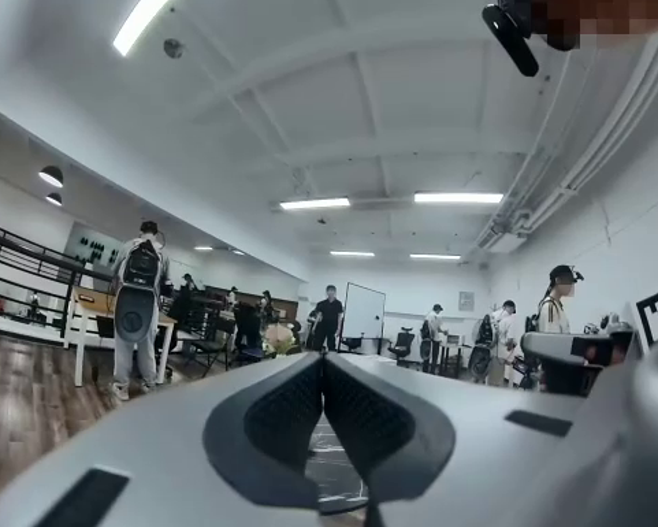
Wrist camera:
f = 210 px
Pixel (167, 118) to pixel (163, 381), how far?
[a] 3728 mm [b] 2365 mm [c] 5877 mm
[a]
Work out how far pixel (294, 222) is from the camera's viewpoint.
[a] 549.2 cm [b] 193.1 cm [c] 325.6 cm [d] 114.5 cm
[a]
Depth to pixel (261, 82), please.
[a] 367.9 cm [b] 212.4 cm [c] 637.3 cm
[b]
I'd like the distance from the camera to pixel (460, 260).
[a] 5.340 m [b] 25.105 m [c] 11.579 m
[a]
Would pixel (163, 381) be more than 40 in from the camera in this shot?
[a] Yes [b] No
[a]
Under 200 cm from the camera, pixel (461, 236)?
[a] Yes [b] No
[b]
